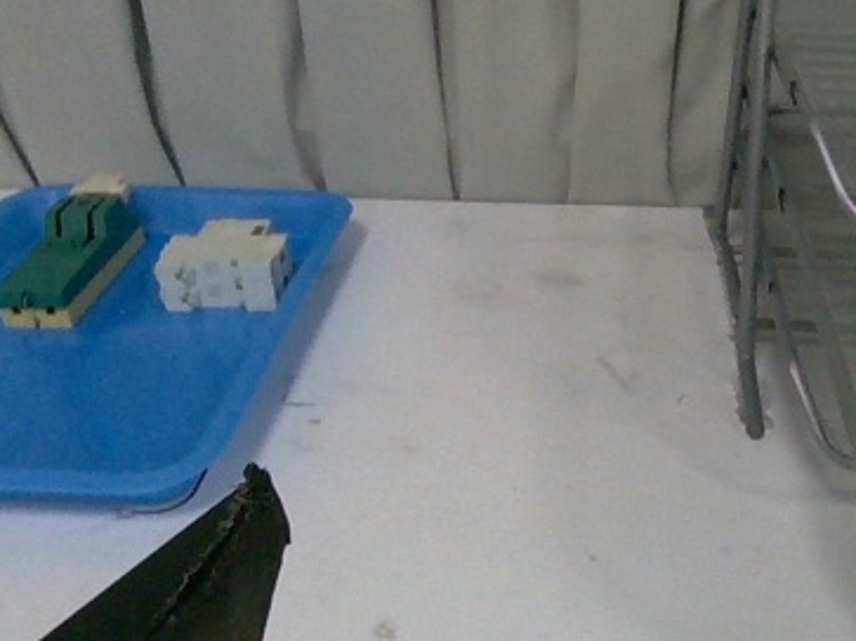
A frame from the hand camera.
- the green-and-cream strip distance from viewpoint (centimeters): 62.4
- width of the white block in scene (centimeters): 8.6
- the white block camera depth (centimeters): 60.1
